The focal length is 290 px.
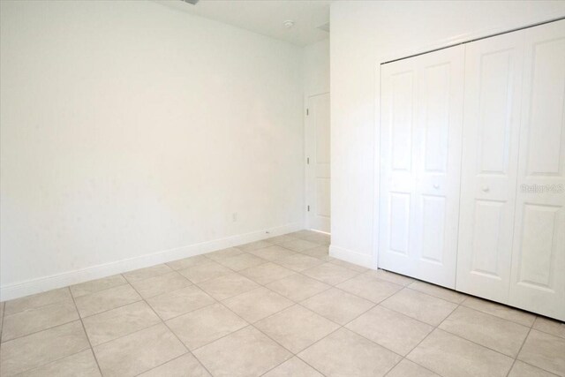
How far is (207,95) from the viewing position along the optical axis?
3824 mm

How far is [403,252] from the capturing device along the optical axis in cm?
305

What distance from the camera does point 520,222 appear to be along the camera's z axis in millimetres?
2320

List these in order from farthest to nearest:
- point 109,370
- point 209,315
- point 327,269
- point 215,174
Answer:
point 215,174 > point 327,269 > point 209,315 > point 109,370

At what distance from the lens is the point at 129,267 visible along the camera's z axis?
3334 mm

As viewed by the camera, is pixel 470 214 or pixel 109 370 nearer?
pixel 109 370

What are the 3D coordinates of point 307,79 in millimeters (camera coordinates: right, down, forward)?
(418, -1803, 4816)

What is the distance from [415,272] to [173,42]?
3.78 meters

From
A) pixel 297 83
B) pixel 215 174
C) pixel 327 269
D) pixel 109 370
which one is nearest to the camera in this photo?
pixel 109 370

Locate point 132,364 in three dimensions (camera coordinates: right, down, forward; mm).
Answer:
(-948, 1113, 1838)

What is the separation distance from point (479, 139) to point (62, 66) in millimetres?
3933

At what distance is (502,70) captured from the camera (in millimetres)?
2318

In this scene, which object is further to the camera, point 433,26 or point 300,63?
point 300,63

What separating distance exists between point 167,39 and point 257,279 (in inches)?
117

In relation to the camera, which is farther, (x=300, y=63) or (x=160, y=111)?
(x=300, y=63)

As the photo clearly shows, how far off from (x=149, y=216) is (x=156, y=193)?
0.28 metres

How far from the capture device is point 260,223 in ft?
14.9

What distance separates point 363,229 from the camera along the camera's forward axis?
11.0 feet

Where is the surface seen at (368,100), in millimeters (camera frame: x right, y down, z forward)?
(940, -964, 3168)

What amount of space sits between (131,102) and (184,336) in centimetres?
253

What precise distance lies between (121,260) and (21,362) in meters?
1.46

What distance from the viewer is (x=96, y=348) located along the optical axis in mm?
2000

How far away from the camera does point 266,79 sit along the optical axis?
4.41 m
